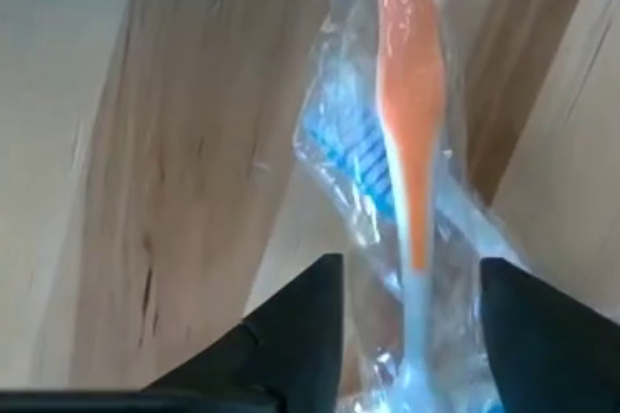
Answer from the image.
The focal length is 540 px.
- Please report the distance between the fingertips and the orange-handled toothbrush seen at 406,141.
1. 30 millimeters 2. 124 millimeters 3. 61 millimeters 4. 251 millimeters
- 1
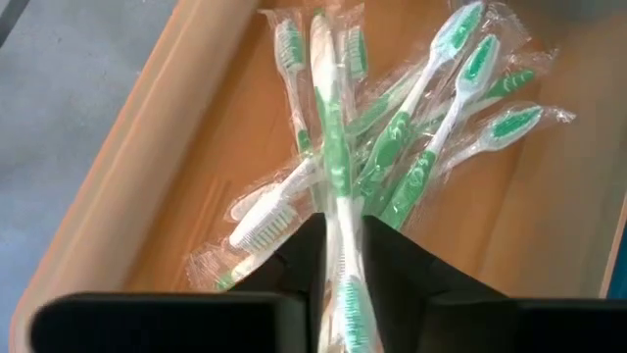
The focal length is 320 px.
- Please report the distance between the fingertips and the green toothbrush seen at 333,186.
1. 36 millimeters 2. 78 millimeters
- 1
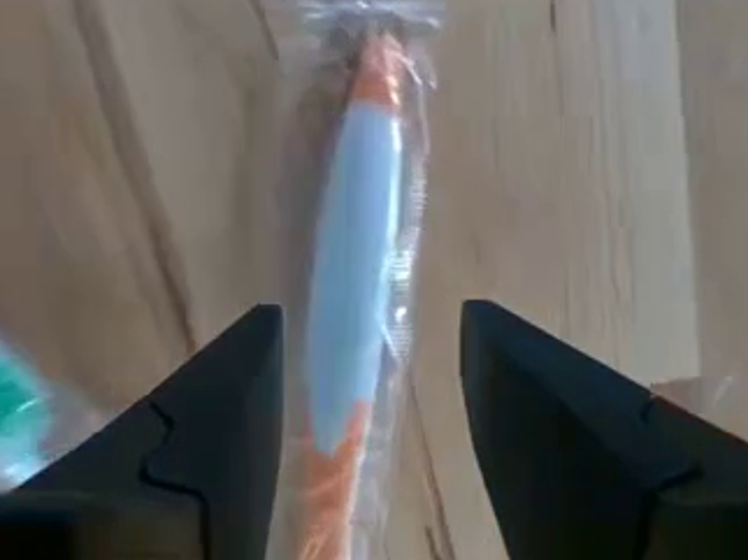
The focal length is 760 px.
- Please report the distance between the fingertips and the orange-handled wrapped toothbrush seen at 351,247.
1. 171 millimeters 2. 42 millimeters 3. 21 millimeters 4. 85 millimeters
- 3
